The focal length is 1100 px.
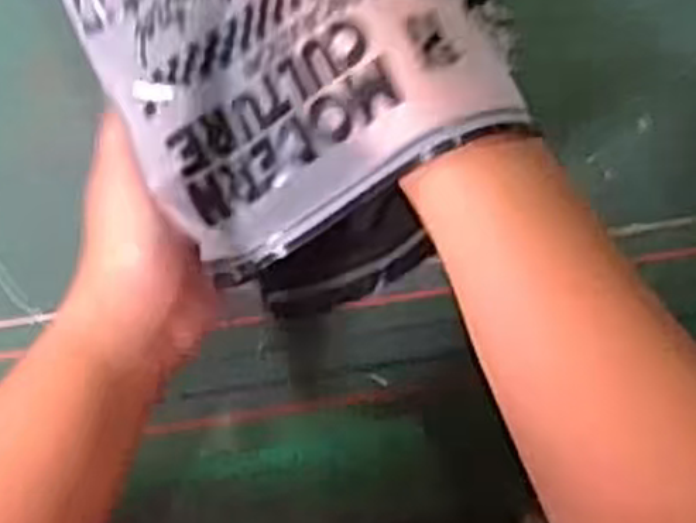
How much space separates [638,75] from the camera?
0.612m

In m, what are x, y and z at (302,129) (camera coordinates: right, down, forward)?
(-0.017, -0.049, 0.413)

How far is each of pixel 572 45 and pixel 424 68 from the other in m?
0.243

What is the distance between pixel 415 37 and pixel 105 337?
16.2 cm

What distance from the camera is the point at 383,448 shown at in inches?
21.59

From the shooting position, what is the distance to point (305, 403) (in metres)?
0.542

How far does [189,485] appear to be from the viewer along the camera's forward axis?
0.534 metres

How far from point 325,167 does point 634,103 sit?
0.860 feet

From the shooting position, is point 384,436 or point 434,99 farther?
point 384,436

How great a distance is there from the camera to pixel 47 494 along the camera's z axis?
394 millimetres

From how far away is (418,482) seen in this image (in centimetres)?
55.0

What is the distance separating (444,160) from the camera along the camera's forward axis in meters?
0.394

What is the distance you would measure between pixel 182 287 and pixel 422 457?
16.8 centimetres

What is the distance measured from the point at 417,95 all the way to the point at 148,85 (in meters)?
0.107

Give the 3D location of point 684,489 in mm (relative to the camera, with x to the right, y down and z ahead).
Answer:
(103, 70, 366)

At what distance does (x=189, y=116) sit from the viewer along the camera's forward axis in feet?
1.389

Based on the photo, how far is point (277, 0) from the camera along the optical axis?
1.347ft

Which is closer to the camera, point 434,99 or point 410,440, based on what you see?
point 434,99

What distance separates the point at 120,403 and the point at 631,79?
0.341 m

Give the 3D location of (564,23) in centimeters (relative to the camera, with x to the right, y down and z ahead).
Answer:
(11.6, -12.9, 61.6)
